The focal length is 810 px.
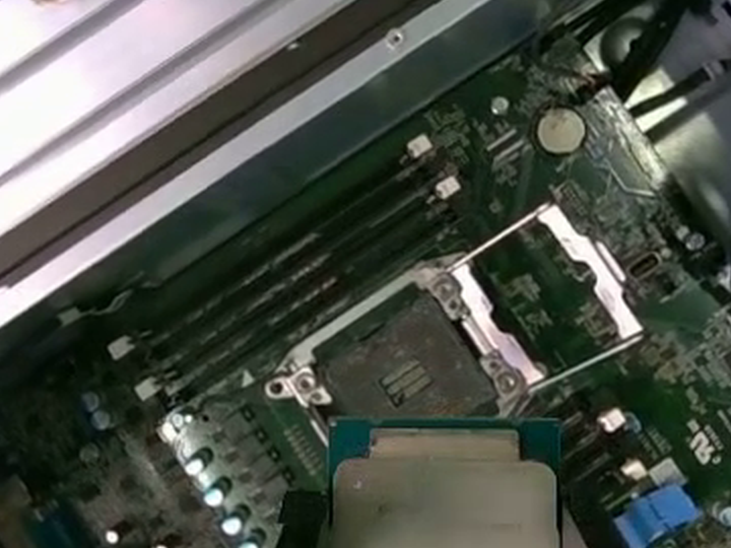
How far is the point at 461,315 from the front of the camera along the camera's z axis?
33.7 cm

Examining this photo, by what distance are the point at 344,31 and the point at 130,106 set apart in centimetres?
20.5

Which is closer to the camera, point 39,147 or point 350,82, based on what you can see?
point 350,82

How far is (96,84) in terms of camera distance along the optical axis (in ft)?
1.216

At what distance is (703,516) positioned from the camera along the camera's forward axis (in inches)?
13.28

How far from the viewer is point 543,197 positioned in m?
0.340

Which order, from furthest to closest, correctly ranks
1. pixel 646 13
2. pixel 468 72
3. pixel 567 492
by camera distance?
1. pixel 646 13
2. pixel 468 72
3. pixel 567 492

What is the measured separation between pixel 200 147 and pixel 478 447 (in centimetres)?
9.7

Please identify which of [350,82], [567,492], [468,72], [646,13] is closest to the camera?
[567,492]

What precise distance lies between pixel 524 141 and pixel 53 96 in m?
0.216

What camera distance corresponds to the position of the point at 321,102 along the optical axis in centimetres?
19.5

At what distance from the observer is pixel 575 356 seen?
13.37 inches

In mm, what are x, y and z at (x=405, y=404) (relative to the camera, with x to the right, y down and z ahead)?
(17, 54, 340)

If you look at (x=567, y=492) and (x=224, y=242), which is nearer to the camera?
(x=567, y=492)

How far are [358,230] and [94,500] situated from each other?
15.9 centimetres

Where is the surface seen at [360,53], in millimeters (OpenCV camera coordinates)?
(-1, -54, 193)

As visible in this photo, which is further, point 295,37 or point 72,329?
point 72,329

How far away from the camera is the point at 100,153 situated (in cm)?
36.9

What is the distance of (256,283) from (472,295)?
3.56 inches

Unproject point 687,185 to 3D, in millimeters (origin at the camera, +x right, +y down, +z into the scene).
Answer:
(143, -39, 349)

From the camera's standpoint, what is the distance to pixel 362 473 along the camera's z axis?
0.156m

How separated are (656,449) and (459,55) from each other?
7.19 inches

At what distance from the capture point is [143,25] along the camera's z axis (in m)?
0.369
